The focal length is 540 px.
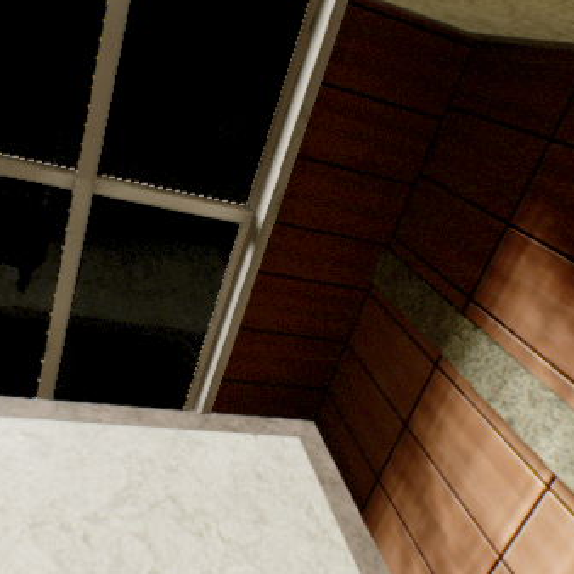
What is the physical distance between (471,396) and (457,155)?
1.58m

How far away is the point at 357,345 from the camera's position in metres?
4.53

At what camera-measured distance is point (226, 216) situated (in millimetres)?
3971

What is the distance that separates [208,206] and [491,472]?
244 cm

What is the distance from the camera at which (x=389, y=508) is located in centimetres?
388

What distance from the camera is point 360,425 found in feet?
14.2

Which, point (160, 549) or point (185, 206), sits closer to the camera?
point (160, 549)

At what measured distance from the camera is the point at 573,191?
293cm

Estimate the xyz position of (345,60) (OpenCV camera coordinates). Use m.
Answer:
(0.37, -1.48, 3.54)

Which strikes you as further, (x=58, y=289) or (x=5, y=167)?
(x=58, y=289)

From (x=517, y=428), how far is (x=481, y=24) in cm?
217

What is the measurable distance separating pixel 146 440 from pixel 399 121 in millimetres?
2969

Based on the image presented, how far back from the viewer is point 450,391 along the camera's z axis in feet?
11.5

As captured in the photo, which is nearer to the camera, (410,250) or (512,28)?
(512,28)

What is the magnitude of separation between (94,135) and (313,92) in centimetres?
145

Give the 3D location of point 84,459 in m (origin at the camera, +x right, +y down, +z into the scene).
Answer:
(-1.41, 1.19, 3.68)

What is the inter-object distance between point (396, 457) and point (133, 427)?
6.38ft

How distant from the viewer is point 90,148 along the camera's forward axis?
340 centimetres

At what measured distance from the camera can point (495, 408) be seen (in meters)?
3.15

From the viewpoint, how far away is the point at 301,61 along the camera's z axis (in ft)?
11.8

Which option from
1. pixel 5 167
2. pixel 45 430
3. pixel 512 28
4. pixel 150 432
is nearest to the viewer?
pixel 512 28

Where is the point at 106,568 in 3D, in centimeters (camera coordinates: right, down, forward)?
(-104, 159, 307)

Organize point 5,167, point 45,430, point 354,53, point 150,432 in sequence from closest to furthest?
1. point 5,167
2. point 354,53
3. point 45,430
4. point 150,432
